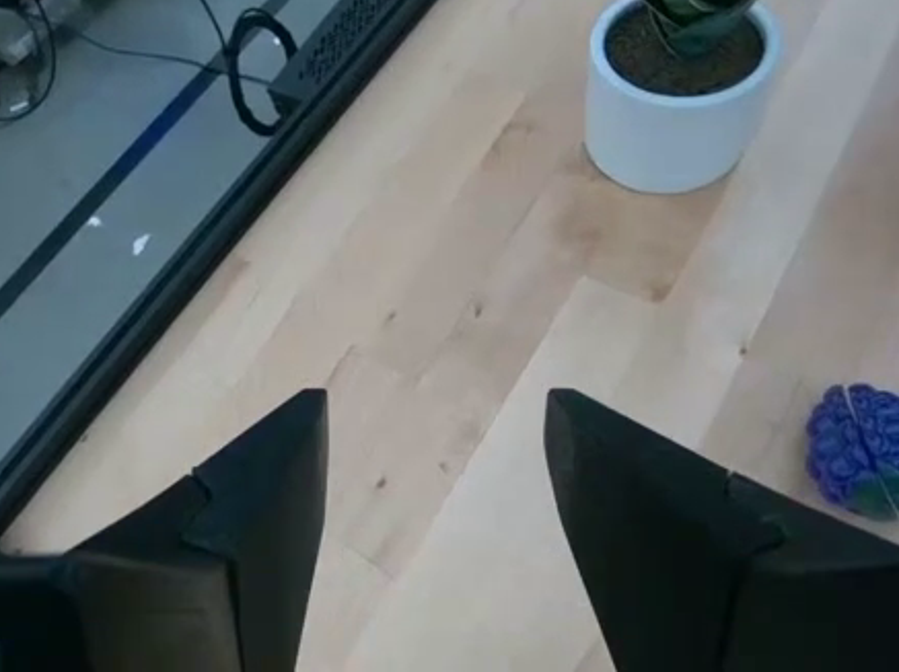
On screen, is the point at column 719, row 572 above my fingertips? No.
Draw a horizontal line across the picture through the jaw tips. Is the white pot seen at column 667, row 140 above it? Yes.
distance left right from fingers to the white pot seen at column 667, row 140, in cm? To line the gripper up with the white pot seen at column 667, row 140, it needs to move 14.1 centimetres to the right.
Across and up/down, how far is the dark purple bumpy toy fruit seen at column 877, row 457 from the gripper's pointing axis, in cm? The sideways and vertical offset from the gripper's axis to the dark purple bumpy toy fruit seen at column 877, row 457 is 18.9 centimetres to the right and 9.1 centimetres down.
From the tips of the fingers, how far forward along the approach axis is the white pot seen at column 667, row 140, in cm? The fingertips would draw level with the white pot seen at column 667, row 140 after a forward move of 26.7 centimetres.
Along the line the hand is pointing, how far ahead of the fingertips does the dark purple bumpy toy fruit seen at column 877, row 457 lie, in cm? Along where the gripper points, the separation between its tips and the dark purple bumpy toy fruit seen at column 877, row 457 is 13.3 centimetres.
